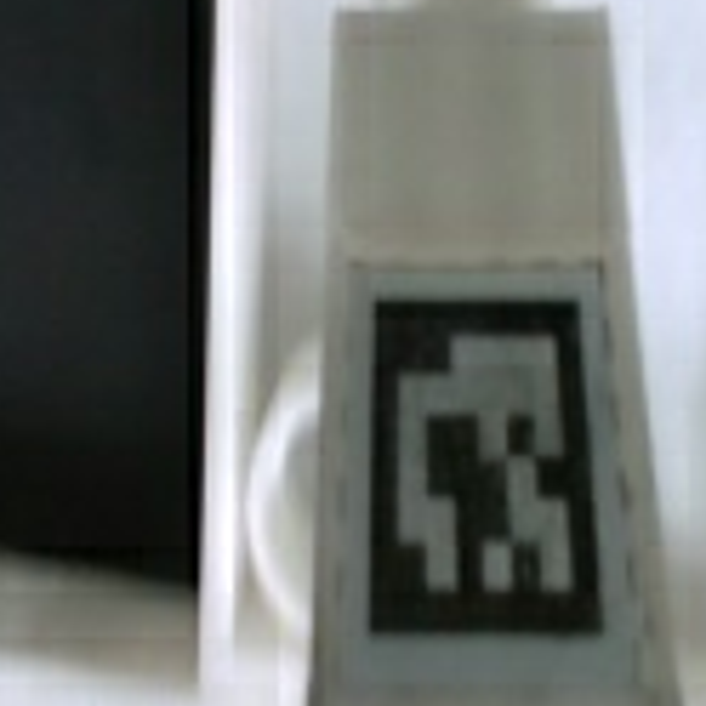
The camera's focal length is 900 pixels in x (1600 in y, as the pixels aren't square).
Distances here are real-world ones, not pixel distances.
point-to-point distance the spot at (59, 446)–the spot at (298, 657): 6.7 cm
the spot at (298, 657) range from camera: 20.1 cm
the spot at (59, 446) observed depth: 22.3 cm
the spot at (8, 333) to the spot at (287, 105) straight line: 7.4 cm
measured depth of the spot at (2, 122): 21.3 cm
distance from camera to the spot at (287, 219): 20.8 cm
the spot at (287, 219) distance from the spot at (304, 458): 3.3 cm
